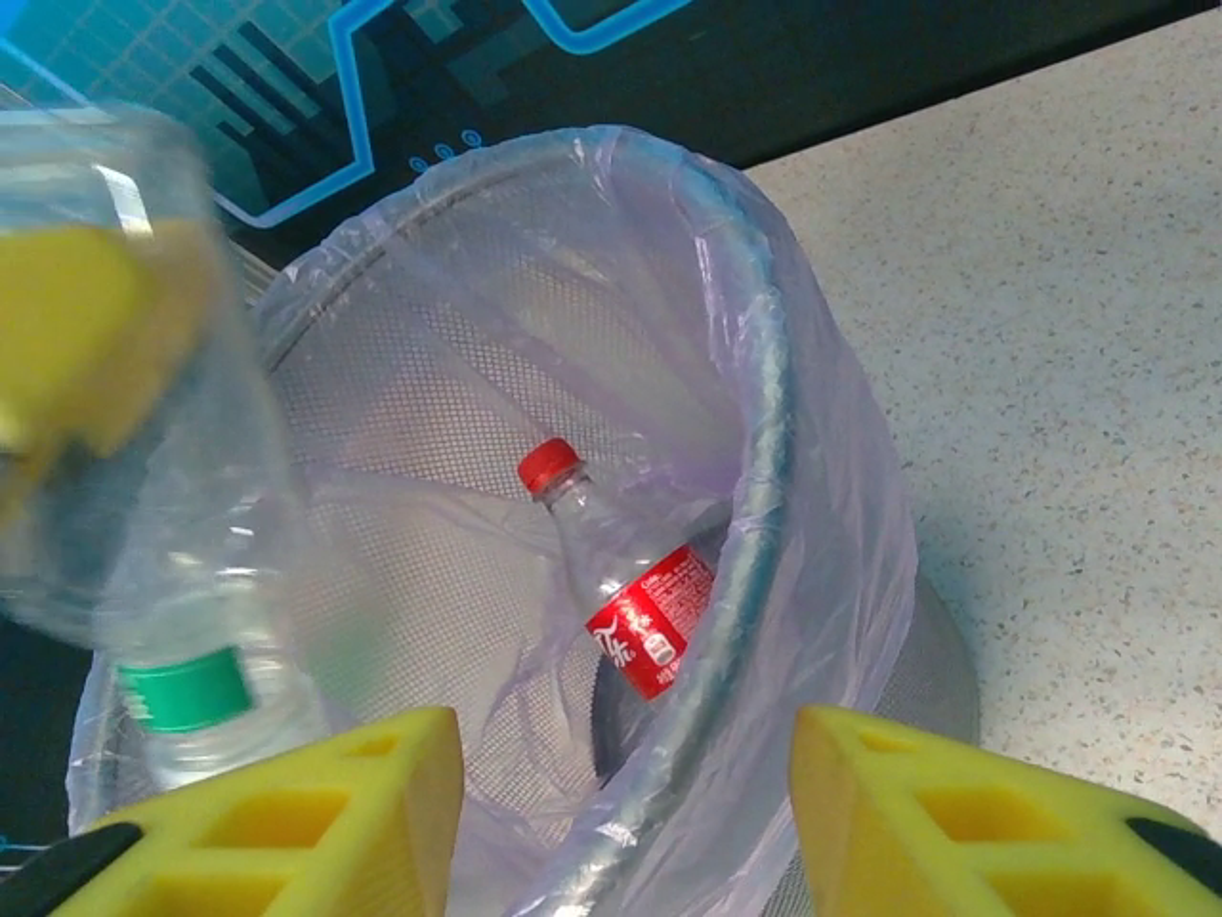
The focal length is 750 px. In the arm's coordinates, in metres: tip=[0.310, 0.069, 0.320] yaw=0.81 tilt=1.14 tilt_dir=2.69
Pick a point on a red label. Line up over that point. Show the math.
Red label: at (642, 629)
Where the gripper would land: (1042, 889)
Offset right in the image ≈ -0.112 m
Offset up in the image ≈ 0.099 m
Image right, in the arm's axes = (cos(yaw), sin(yaw)) = (cos(0.81), sin(0.81)) = (0.689, 0.724)
Image up, in the arm's axes = (-sin(yaw), cos(yaw)) = (-0.724, 0.689)
Move = offset right × image right + offset up × image up = -0.112 × (0.689, 0.724) + 0.099 × (-0.724, 0.689) = (-0.149, -0.013) m
Goal = tip + move = (0.310, 0.069) + (-0.149, -0.013) = (0.161, 0.056) m
Distance to move = √((-0.149)² + (-0.013)²) = 0.150 m
Lined up before moving (within 0.02 m)? 0.150 ≥ 0.02, so no
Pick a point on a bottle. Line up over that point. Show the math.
Bottle: at (642, 587)
Where the gripper would land: (1042, 889)
Offset right in the image ≈ -0.109 m
Offset up in the image ≈ 0.116 m
Image right, in the arm's axes = (cos(yaw), sin(yaw)) = (cos(0.81), sin(0.81)) = (0.689, 0.724)
Image up, in the arm's axes = (-sin(yaw), cos(yaw)) = (-0.724, 0.689)
Move = offset right × image right + offset up × image up = -0.109 × (0.689, 0.724) + 0.116 × (-0.724, 0.689) = (-0.159, 0.001) m
Goal = tip + move = (0.310, 0.069) + (-0.159, 0.001) = (0.151, 0.070) m
Distance to move = √((-0.159)² + 0.001²) = 0.159 m
Lined up before moving (within 0.02 m)? 0.159 ≥ 0.02, so no
